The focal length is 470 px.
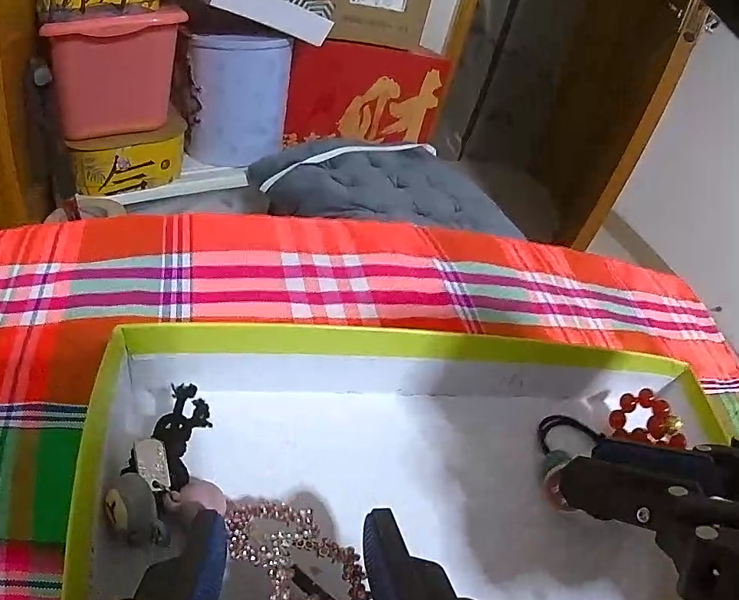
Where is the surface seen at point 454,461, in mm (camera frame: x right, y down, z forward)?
(33, 59, 168)

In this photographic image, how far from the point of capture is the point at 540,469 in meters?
0.176

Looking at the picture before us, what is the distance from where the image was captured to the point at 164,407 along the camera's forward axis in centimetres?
14.7

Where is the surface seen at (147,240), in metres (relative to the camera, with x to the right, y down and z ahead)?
(-0.109, -0.034, 0.217)

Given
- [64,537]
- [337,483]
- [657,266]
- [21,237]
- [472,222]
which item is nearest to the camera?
[64,537]

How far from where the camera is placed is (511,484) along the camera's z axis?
16.8 cm

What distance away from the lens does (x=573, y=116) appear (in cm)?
172.3

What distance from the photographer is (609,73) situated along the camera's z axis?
1.513m

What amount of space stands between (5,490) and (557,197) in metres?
2.061

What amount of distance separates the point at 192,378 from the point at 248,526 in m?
0.055

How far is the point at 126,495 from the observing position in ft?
0.348

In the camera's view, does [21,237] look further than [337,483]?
Yes

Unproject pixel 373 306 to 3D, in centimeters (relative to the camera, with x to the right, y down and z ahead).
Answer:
(0.2, 0.3, 22.3)

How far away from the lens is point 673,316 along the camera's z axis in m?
0.327

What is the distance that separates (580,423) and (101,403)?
196mm

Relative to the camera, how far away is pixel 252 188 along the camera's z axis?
0.816m

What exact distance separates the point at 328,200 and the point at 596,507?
2.085ft

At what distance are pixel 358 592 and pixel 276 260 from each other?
0.515 feet

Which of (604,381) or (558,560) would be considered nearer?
(558,560)

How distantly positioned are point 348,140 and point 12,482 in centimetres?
86.5

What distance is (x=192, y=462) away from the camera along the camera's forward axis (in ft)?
0.451

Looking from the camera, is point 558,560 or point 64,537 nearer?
point 64,537

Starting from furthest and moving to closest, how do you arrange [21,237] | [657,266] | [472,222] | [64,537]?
1. [657,266]
2. [472,222]
3. [21,237]
4. [64,537]
